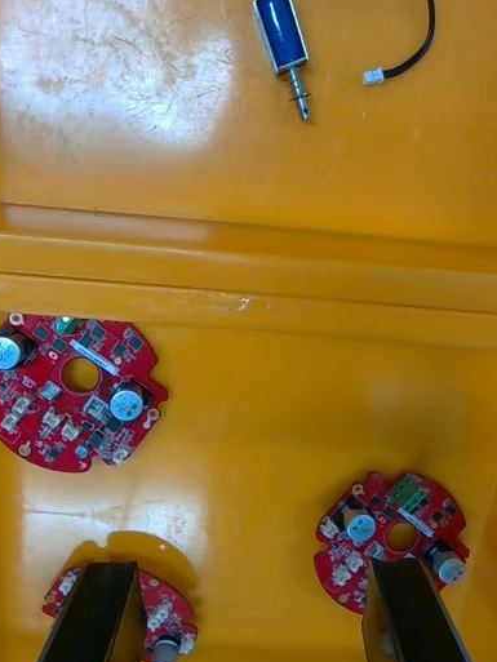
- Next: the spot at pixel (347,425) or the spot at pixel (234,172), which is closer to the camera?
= spot at pixel (234,172)
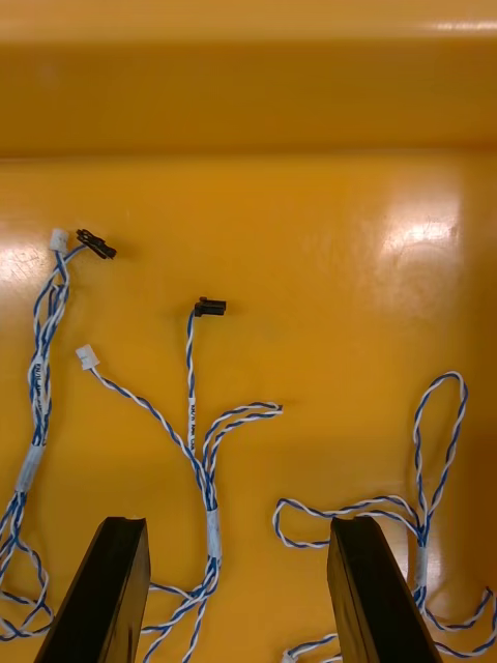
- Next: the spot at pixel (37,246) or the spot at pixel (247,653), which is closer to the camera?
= spot at pixel (37,246)
